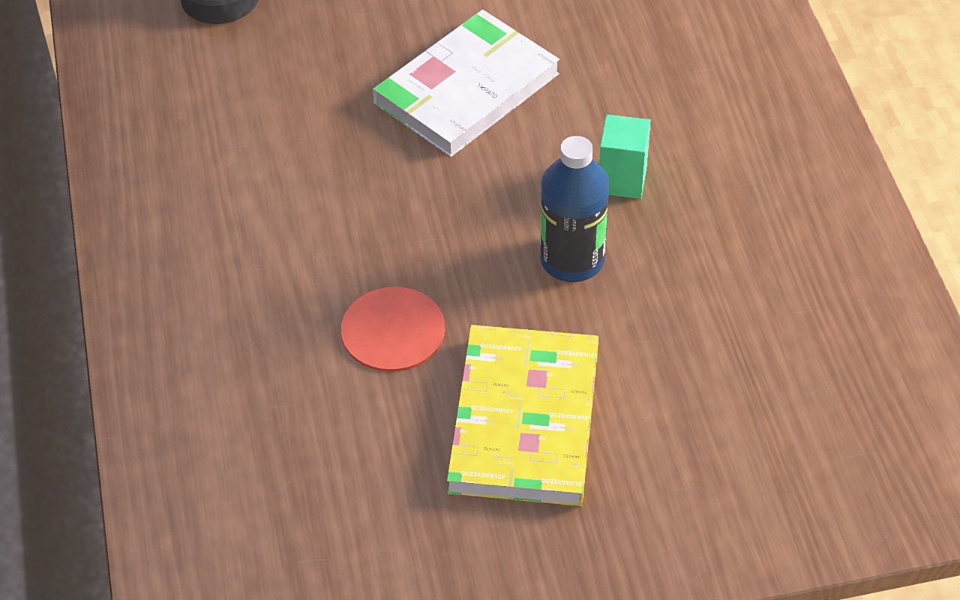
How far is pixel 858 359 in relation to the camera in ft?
5.881

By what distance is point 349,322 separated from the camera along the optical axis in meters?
1.824

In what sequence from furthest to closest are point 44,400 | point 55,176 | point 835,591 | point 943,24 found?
point 943,24 → point 55,176 → point 44,400 → point 835,591

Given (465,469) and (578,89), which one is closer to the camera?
(465,469)

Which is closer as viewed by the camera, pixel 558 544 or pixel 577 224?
pixel 558 544

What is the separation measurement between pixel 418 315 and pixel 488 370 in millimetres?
109

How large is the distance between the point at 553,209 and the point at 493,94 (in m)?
0.255

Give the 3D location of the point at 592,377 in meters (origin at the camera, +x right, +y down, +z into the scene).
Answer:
(0.106, 0.074, 1.756)

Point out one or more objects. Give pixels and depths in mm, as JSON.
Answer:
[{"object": "book", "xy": [466, 82], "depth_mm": 2003}, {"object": "bottle", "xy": [574, 213], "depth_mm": 1776}]

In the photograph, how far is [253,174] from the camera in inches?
76.96

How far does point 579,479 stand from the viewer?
1685 millimetres

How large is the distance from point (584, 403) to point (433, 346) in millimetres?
166

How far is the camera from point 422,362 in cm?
179.6

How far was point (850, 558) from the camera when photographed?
165.5cm

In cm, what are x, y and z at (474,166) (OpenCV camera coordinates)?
(-0.6, -14.1, 195.8)

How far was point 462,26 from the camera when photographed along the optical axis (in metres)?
2.058

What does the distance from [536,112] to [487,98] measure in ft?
0.188

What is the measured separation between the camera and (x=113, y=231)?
6.259 feet
